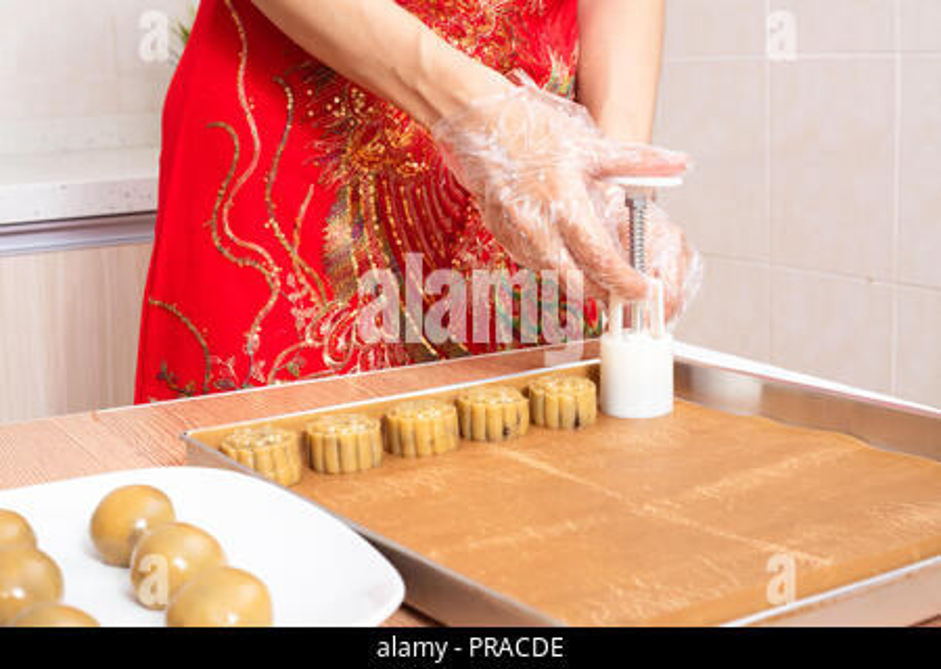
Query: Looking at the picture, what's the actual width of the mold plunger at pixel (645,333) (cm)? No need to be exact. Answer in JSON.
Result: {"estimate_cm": 4}
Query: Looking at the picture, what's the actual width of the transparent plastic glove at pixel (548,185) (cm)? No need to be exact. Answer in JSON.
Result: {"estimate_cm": 10}
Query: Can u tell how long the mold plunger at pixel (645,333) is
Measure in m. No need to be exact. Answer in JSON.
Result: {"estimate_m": 0.16}
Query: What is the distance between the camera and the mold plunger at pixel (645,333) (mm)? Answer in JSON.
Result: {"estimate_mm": 1275}
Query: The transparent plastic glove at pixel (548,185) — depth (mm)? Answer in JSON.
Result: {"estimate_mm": 1286}
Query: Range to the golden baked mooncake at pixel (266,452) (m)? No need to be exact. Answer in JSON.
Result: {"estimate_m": 1.12}
